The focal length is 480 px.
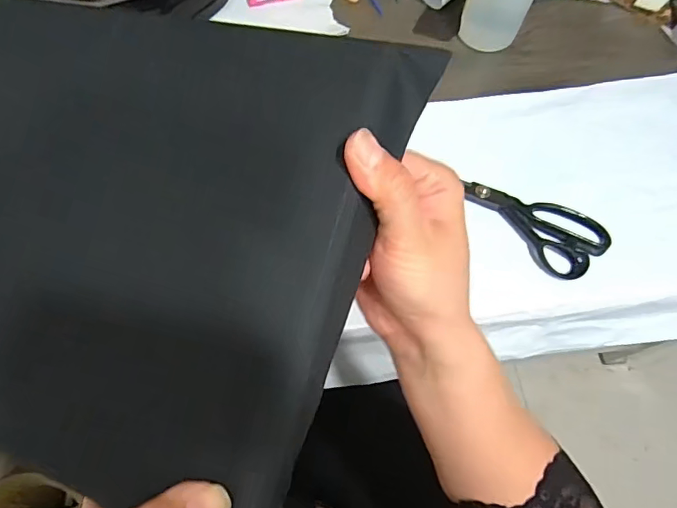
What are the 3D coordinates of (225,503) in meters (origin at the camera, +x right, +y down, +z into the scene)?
(-0.047, 0.103, 0.199)

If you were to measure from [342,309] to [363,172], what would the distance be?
0.213 feet

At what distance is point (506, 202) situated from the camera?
537mm

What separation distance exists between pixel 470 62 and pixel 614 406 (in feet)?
3.005

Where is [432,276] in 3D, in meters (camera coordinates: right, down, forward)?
(0.045, 0.011, 0.246)

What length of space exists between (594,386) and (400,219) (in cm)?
116.9

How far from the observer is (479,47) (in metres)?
0.652

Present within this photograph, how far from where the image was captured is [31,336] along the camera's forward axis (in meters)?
0.261

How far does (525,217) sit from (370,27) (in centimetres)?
33.9

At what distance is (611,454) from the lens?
3.623ft

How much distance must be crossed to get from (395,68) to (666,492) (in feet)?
4.032

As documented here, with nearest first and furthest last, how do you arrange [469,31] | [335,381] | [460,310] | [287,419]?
[287,419], [460,310], [335,381], [469,31]

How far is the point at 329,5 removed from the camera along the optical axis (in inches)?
26.43

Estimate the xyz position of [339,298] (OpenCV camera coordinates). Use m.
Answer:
(-0.001, 0.020, 0.228)

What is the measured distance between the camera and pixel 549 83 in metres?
0.662

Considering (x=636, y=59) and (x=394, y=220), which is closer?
(x=394, y=220)

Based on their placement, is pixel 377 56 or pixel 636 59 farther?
pixel 636 59

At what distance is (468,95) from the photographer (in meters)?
0.664

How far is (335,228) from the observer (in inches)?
8.65

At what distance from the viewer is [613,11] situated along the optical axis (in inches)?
28.56

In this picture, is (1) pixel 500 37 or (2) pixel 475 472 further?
(1) pixel 500 37

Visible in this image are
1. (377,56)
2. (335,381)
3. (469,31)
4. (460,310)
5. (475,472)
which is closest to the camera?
(377,56)

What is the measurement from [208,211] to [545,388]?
1.115 m
